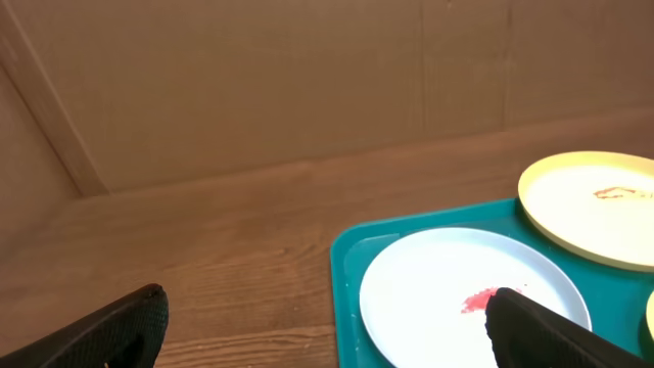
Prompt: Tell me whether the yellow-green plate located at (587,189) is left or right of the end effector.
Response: right

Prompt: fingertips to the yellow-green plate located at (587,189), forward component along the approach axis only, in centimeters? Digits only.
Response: 28.4

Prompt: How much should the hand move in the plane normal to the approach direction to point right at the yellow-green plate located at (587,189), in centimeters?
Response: 31.2 to the right / 10.7 down

